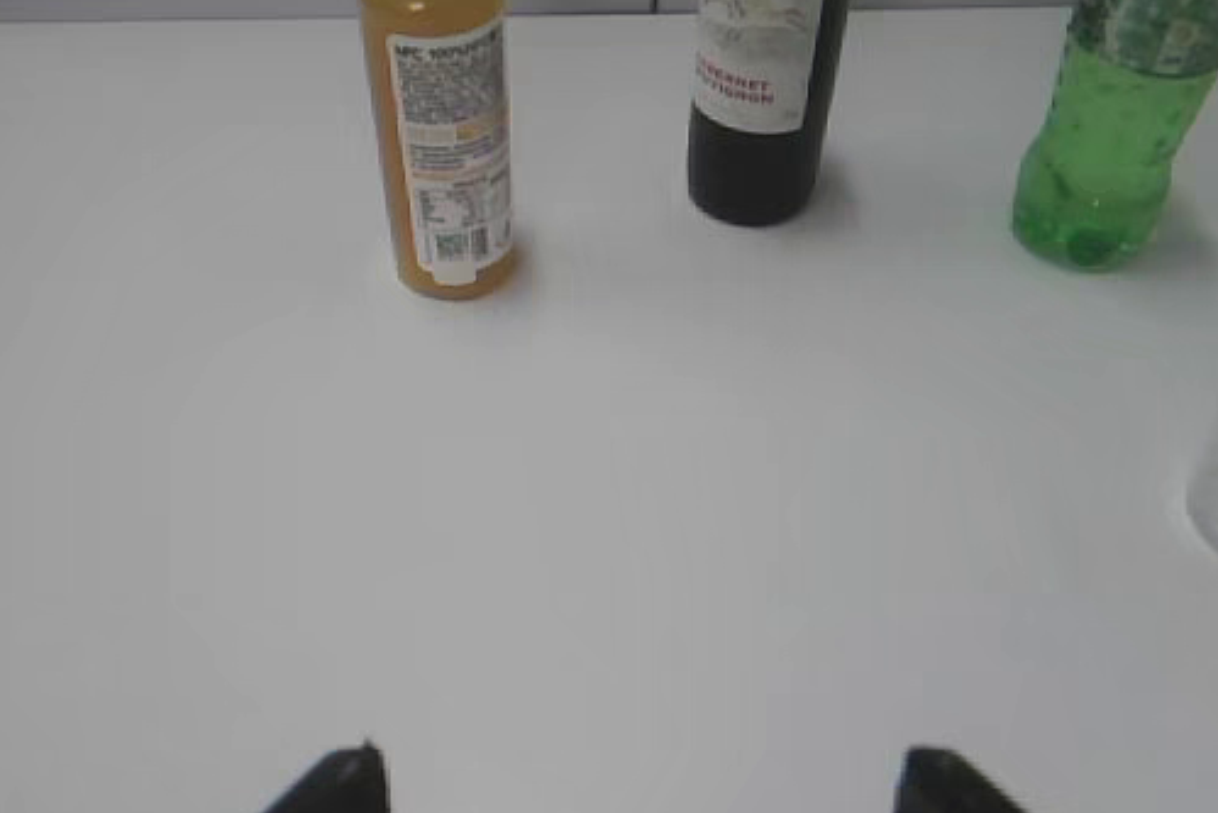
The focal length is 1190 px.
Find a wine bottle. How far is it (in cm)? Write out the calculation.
Location: (770, 23)
Edges: (697, 89), (831, 99)
Span in pixels = √((831 − 697)² + (99 − 89)²) = 134 px
Actual span ≈ 5.6 cm
Depth = focal length × actual span ÷ span in pixels = 1190 × 5.6 ÷ 134 = 49.7 cm
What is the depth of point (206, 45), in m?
0.629
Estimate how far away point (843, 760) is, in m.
0.376
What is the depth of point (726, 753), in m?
0.377
